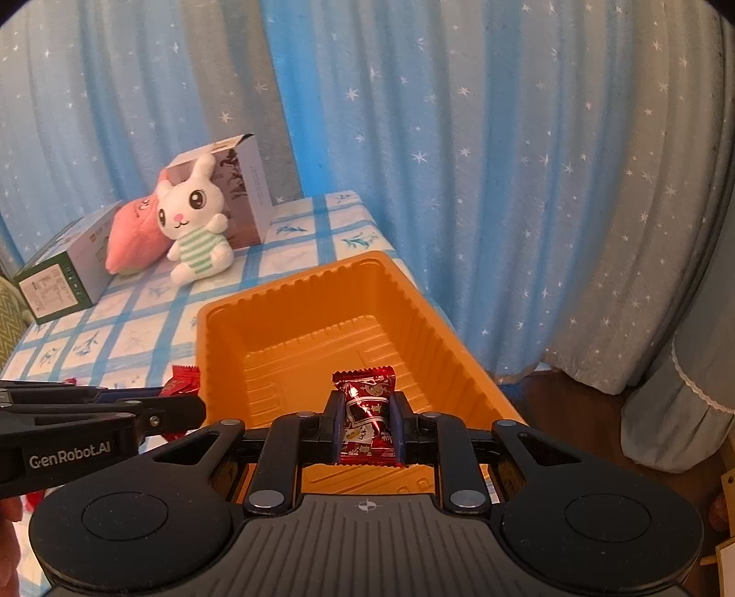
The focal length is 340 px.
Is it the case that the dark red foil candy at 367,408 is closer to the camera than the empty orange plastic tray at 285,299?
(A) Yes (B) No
A
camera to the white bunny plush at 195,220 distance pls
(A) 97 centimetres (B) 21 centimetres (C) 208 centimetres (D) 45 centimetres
D
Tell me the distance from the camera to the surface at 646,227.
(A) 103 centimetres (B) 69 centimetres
B
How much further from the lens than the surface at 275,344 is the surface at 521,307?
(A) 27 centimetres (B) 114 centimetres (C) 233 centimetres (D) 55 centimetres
D
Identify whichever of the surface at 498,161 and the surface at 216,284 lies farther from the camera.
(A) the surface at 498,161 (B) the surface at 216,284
A
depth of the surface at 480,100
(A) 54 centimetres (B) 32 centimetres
A
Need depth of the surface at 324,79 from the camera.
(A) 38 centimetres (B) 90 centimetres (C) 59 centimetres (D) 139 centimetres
C
